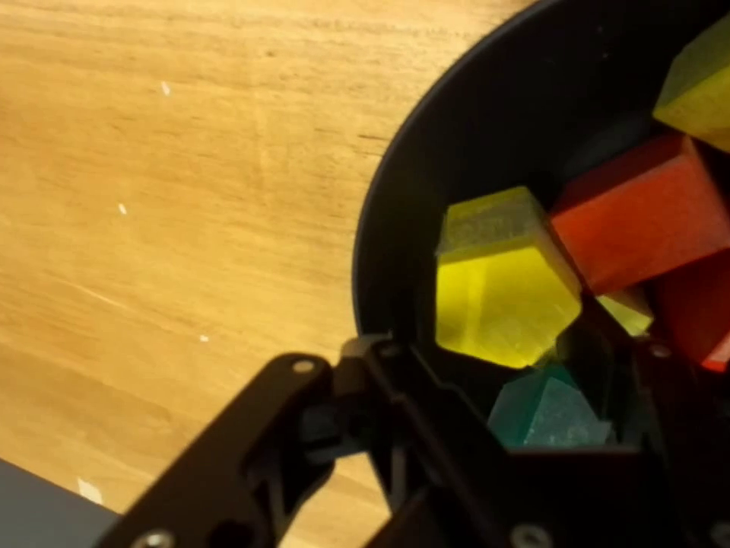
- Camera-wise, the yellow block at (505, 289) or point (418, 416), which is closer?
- Looks like point (418, 416).
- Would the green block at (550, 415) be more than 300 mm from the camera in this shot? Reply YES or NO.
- NO
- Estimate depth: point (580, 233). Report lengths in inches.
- Looks like 5.8 in.
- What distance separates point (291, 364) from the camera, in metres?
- The camera is 0.116 m from point (291, 364).
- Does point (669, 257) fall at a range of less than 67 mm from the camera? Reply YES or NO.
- NO
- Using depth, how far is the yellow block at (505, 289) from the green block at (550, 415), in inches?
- 1.8 in
